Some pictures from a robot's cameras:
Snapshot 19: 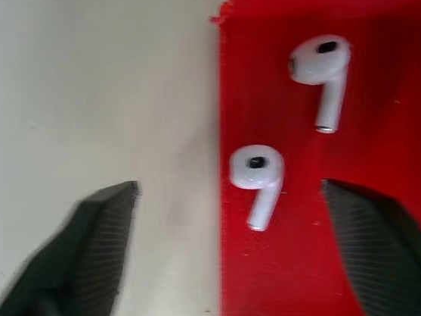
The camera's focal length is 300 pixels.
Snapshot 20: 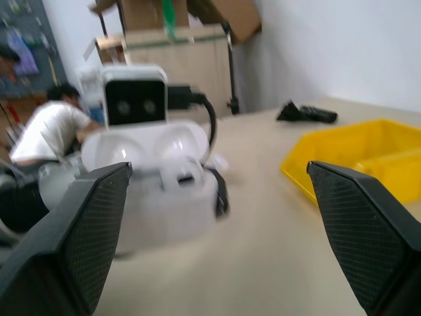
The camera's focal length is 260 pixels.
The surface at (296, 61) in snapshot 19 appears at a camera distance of 11 cm.
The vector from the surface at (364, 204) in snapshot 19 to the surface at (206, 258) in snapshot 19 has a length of 8 cm.
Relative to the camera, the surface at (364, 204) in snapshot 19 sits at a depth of 7 cm.
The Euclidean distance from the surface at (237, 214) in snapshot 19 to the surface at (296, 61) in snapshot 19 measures 7 cm.
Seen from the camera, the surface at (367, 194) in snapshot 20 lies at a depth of 7 cm.
